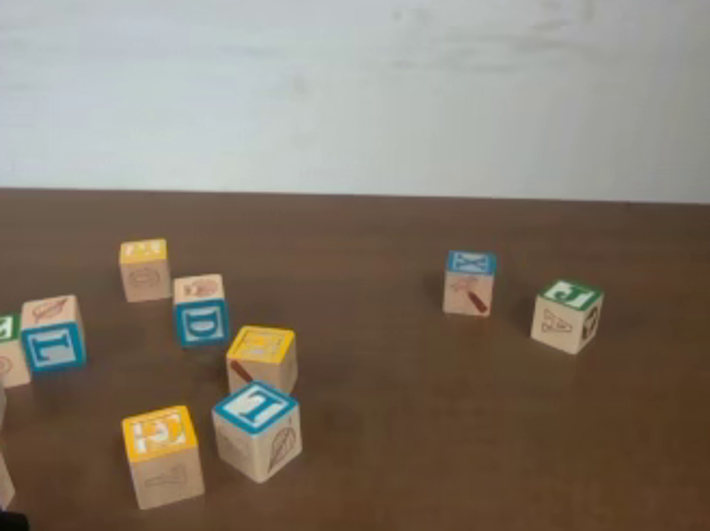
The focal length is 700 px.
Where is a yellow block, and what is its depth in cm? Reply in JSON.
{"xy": [160, 434], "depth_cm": 32.1}
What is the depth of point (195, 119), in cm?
62.0
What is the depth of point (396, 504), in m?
0.325
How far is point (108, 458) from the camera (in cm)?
35.0
